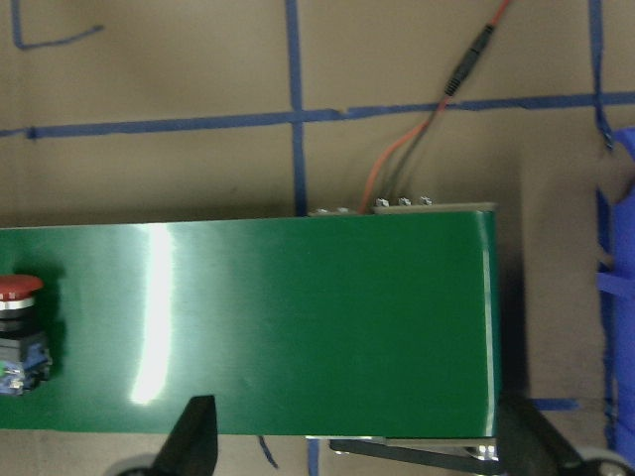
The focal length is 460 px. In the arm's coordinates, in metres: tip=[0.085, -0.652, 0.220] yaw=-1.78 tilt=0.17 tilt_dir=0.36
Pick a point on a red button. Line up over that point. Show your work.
Red button: at (16, 287)
Where the gripper would land: (359, 329)
Offset right in the image: about -0.234 m
Offset up in the image: about 0.033 m
Image right, in the arm's axes = (cos(yaw), sin(yaw)) = (cos(-1.78), sin(-1.78)) = (-0.208, -0.978)
Image up, in the arm's axes = (-sin(yaw), cos(yaw)) = (0.978, -0.208)
Move = offset right * image right + offset up * image up = -0.234 * (-0.208, -0.978) + 0.033 * (0.978, -0.208) = (0.081, 0.222) m
New position = tip + move = (0.085, -0.652) + (0.081, 0.222) = (0.166, -0.430) m
Length of the move = sqrt(0.081^2 + 0.222^2) = 0.236 m
Already lined up (within 0.02 m)? 0.236 >= 0.02, so no
